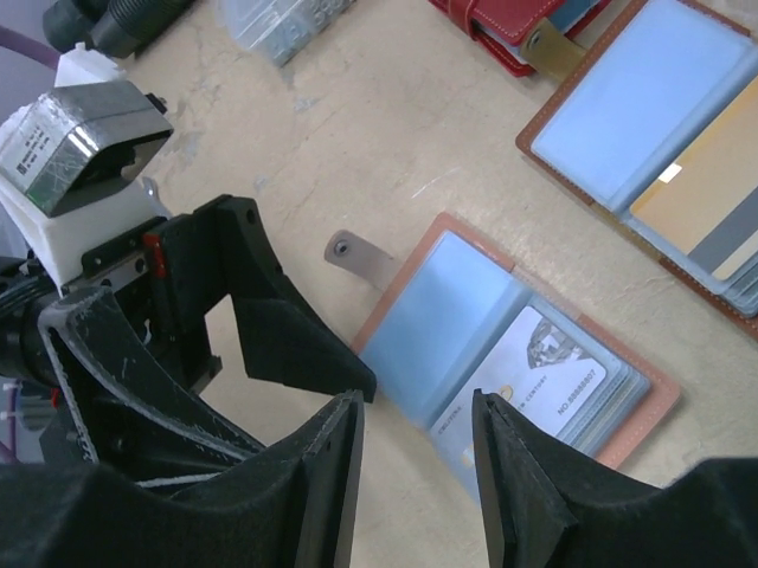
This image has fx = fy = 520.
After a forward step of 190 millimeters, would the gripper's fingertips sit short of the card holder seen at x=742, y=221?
no
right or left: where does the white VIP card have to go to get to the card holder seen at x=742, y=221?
right
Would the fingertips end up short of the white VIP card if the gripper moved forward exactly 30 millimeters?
yes
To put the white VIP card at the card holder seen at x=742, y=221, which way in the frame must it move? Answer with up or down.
up
